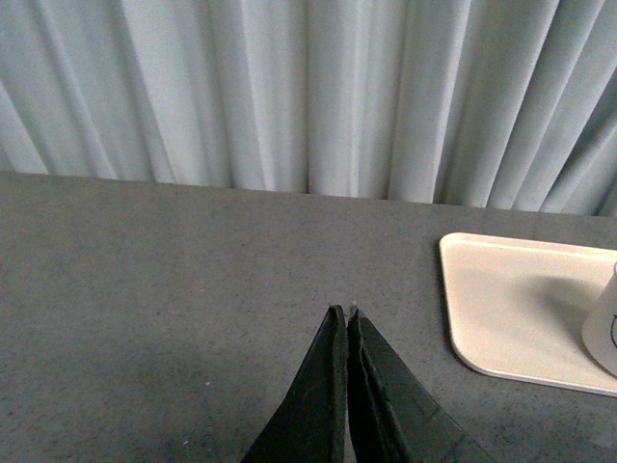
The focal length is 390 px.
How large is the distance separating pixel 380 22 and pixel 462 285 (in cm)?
35.1

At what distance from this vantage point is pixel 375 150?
611 mm

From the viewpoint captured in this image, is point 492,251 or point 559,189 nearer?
point 492,251

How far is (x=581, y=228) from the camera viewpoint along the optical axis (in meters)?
0.566

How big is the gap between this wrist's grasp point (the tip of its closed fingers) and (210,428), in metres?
0.247

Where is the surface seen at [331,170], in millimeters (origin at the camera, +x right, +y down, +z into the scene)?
(36, -106, 609)

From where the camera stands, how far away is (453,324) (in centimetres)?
39.0

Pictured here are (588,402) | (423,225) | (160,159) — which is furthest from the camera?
(160,159)

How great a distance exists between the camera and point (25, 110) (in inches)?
24.59

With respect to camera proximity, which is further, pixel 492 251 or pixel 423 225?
pixel 423 225

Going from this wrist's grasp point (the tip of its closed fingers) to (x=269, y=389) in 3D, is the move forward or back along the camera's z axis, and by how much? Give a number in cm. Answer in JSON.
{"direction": "forward", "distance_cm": 22.6}

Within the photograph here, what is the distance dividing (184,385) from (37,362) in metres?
0.143

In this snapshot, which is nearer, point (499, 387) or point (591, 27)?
point (499, 387)

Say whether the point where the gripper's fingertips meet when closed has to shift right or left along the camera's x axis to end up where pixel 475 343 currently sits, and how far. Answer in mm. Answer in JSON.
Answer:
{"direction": "right", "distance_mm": 153}

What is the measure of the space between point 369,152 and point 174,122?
308 millimetres

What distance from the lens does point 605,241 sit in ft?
1.753

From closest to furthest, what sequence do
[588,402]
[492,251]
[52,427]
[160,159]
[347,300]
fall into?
[52,427], [588,402], [347,300], [492,251], [160,159]

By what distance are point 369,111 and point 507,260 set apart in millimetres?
283

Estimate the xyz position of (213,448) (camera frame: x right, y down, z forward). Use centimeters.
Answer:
(-7.0, 15.6, 28.3)

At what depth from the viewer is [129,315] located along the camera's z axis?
1.311 feet

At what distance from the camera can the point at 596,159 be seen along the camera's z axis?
53.9 centimetres

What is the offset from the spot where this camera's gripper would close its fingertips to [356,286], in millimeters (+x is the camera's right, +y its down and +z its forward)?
(47, 36, 344)

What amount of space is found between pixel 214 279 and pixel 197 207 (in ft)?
0.628

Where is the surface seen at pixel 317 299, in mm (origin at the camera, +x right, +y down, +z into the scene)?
(11, 69, 426)

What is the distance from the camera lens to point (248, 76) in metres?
0.527

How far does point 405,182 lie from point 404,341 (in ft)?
1.006

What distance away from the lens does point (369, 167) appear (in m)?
0.626
